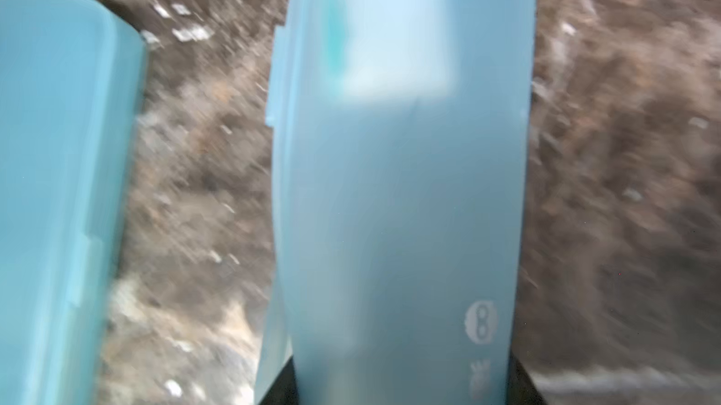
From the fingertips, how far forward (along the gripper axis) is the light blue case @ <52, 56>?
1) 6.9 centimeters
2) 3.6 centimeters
1
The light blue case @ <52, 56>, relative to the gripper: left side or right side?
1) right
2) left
2
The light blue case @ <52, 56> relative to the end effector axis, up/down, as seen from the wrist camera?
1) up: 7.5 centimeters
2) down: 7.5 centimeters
1
